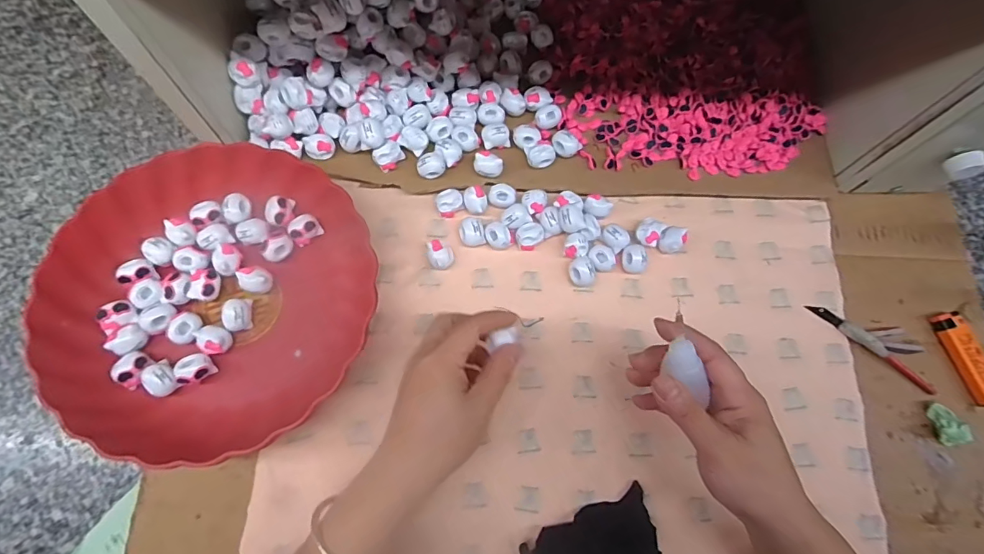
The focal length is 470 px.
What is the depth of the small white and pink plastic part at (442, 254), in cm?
40.9
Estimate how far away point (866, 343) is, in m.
0.404
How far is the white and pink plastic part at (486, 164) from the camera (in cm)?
42.5
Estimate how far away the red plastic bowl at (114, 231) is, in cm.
37.6
